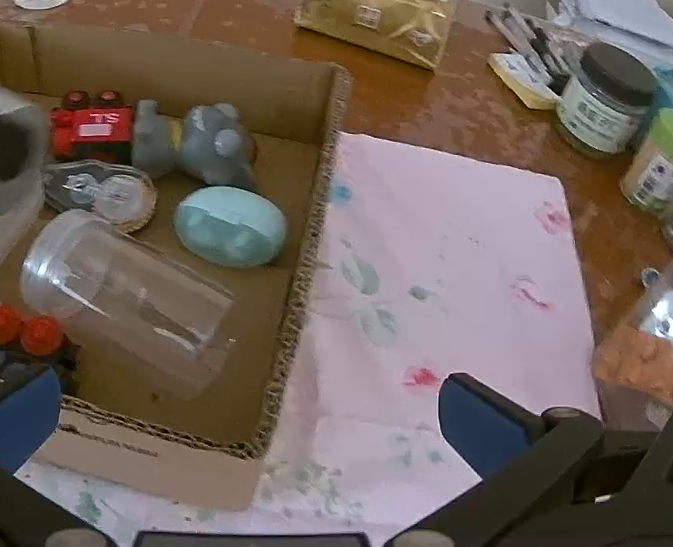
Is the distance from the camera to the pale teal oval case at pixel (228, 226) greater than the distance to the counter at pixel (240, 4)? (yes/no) No.
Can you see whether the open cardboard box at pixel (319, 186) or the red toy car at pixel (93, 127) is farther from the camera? The red toy car.
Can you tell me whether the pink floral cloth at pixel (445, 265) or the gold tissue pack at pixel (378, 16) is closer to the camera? The pink floral cloth.
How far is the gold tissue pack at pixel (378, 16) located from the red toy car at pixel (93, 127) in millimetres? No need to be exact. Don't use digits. Two hundred sixty-eight millimetres.
